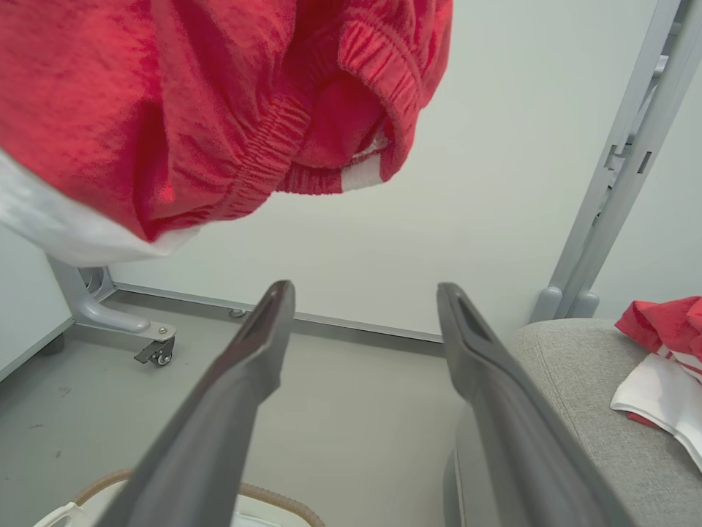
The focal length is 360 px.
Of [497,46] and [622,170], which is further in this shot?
[622,170]

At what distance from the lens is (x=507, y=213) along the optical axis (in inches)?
24.35

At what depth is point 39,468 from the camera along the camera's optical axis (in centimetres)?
53.1

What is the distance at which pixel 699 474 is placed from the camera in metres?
0.23

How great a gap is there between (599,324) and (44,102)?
0.49 meters

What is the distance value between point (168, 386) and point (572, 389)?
26.64 inches

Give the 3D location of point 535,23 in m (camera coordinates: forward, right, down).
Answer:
(0.487, 0.259, -0.337)

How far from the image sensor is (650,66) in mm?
489

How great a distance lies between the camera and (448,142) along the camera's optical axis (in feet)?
1.90

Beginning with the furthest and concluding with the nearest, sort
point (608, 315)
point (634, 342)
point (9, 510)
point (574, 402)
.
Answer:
1. point (608, 315)
2. point (9, 510)
3. point (634, 342)
4. point (574, 402)

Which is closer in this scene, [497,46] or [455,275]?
[497,46]

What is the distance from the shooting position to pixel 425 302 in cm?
72.8

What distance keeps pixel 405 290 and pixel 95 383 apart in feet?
2.07

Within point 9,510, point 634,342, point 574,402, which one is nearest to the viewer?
point 574,402

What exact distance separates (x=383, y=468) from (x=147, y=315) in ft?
2.15

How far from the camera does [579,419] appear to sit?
0.984 feet

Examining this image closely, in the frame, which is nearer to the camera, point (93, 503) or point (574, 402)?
point (574, 402)

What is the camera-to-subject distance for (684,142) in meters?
0.52

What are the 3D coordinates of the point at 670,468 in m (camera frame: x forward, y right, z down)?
(0.244, 0.230, 0.147)

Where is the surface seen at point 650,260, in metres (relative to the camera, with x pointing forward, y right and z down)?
(0.615, 0.530, -0.004)

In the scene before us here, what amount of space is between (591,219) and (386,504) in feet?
1.87

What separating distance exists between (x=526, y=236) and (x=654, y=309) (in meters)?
0.33

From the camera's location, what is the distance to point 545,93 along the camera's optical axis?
0.53m
